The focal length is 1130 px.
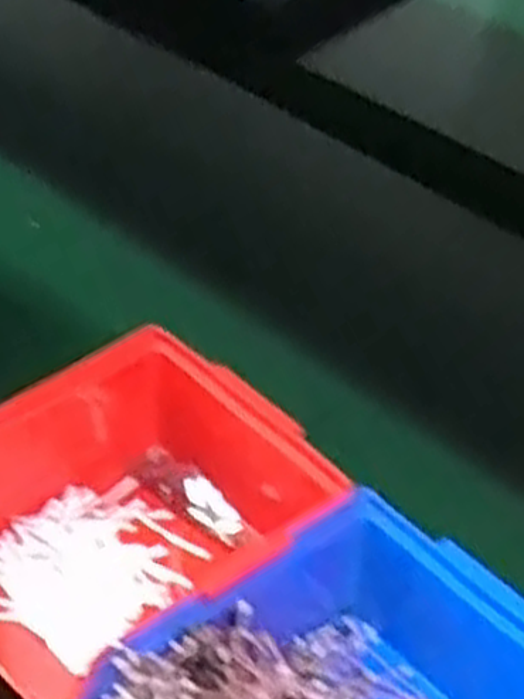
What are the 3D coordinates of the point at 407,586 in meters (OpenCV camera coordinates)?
(0.055, 0.091, 0.433)

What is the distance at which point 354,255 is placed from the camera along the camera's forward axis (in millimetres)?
775

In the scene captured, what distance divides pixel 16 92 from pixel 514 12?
43.7 centimetres

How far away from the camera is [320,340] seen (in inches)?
31.40

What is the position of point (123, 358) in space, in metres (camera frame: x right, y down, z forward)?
(-0.056, 0.004, 0.455)

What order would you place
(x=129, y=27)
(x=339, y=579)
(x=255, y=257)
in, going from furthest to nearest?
(x=129, y=27) → (x=255, y=257) → (x=339, y=579)

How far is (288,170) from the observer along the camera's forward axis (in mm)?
789

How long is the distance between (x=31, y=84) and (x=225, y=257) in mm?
245

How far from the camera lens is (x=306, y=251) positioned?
0.790m

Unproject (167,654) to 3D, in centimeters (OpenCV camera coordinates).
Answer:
(-3.0, 9.8, 35.7)

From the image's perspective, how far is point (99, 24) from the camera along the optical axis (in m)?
0.906

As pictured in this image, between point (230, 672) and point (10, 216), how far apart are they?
32.6 cm

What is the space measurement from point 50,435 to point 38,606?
6.8cm

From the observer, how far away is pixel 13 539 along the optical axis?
0.454 metres

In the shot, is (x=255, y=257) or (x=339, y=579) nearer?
(x=339, y=579)

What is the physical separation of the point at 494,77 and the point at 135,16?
13.60 inches

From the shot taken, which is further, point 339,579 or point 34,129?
point 34,129

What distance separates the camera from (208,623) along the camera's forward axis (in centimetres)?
36.3

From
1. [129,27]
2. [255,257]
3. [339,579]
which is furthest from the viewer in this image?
[129,27]

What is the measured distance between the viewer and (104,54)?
919 mm

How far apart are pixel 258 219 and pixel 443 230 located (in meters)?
0.136

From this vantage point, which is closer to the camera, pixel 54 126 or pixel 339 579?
pixel 339 579

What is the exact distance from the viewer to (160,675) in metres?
0.348
